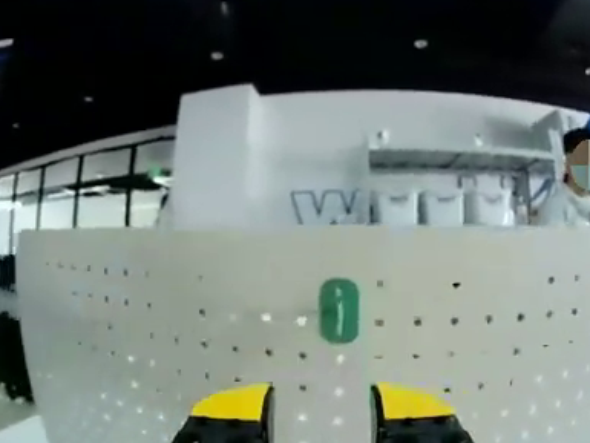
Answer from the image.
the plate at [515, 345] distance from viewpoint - 0.18 m
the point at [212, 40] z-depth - 2.13 m
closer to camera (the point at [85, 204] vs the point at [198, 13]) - the point at [198, 13]
